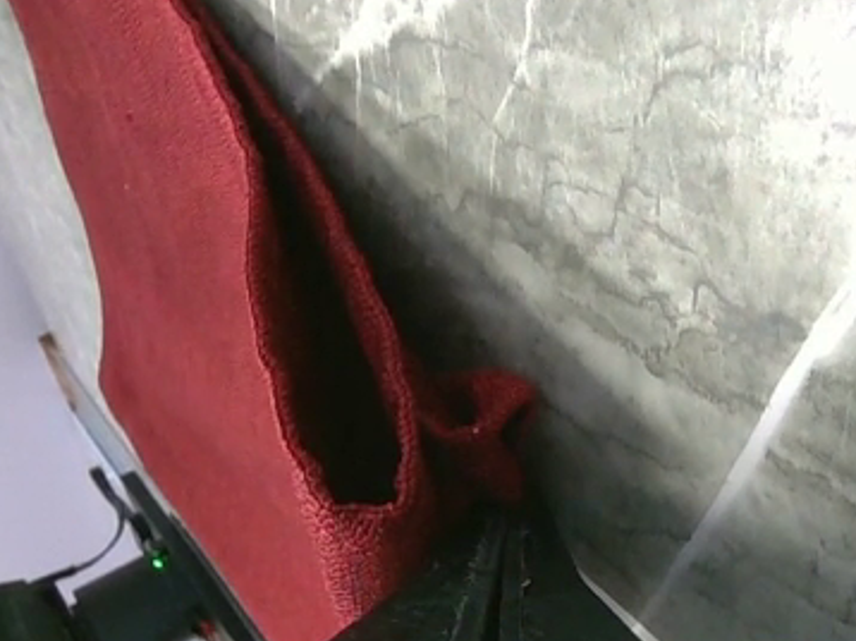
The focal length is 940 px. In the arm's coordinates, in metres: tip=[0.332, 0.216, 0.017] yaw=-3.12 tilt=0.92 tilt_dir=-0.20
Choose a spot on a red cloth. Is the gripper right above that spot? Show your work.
Red cloth: at (316, 462)
Going straight down, the gripper lands at: (534, 502)
Offset right in the image ~ -0.018 m
Offset up in the image ~ 0.011 m
Image right, in the arm's axes = (cos(yaw), sin(yaw)) = (cos(-3.12), sin(-3.12)) = (-1.000, -0.022)
Image up, in the arm's axes = (-sin(yaw), cos(yaw)) = (0.022, -1.000)
Move = offset right * image right + offset up * image up = -0.018 * (-1.000, -0.022) + 0.011 * (0.022, -1.000) = (0.018, -0.011) m
Target = tip + move = (0.332, 0.216) + (0.018, -0.011) = (0.350, 0.205) m
Length of the move = sqrt(0.018**2 + (-0.011)**2) = 0.021 m
Lined up (within 0.02 m)? 0.021 >= 0.02, so no
